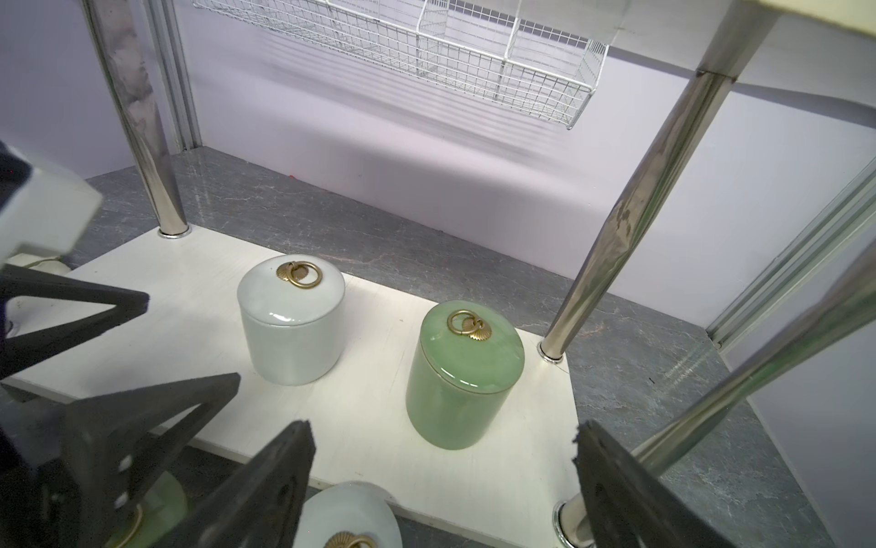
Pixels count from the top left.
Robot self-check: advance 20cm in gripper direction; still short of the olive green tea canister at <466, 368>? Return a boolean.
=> False
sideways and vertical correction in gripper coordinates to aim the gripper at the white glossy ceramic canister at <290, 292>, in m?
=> Left 0.111m / down 0.027m
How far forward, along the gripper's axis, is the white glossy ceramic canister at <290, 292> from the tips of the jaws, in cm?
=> 12.8cm
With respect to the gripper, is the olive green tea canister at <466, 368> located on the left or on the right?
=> Right
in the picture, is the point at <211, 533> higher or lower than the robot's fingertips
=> Lower
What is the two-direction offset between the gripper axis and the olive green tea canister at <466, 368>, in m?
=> Right 0.017m / down 0.061m
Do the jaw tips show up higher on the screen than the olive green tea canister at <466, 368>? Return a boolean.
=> False
